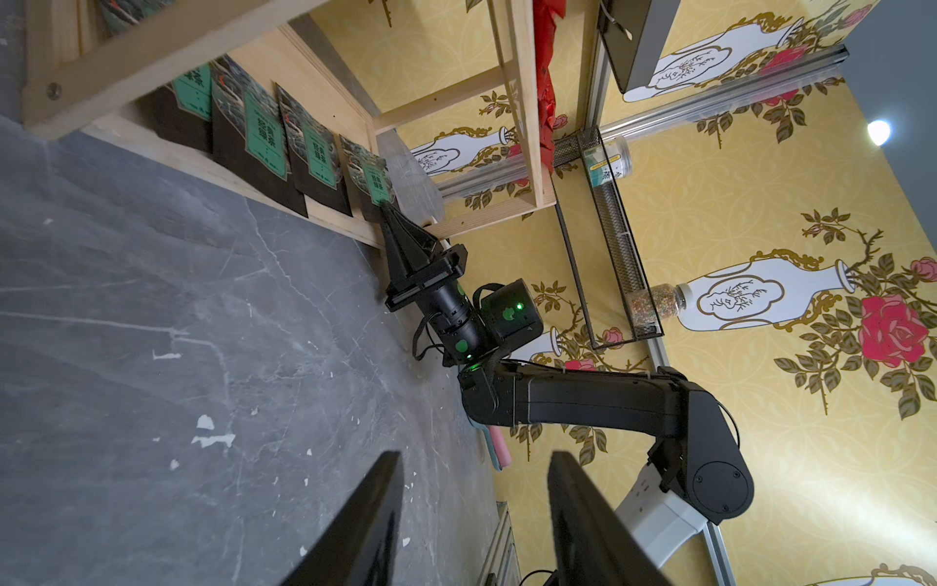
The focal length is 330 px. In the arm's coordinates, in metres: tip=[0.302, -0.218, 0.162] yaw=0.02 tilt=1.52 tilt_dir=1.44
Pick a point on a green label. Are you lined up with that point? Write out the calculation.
Green label: pixel (265, 131)
Spot straight below the gripper: (76, 540)
Error right in the image ≈ -0.087 m, ignoring height (the point only appears right of the landing spot because of the viewpoint)
Error up in the image ≈ 0.203 m
Image right, in the arm's axes = (cos(yaw), sin(yaw)) = (cos(0.02), sin(0.02)) = (1.000, 0.020)
Image up, in the arm's axes = (-sin(yaw), cos(yaw)) = (-0.020, 1.000)
Move = error right * image right + error up * image up = -0.087 * (1.000, 0.020) + 0.203 * (-0.020, 1.000) = (-0.091, 0.201) m
New position = tip + move = (0.302, -0.218) + (-0.091, 0.201) = (0.211, -0.017) m
Distance to move = sqrt((-0.091)^2 + 0.201^2) = 0.221 m
Lined up (within 0.02 m)? 0.221 >= 0.02, so no
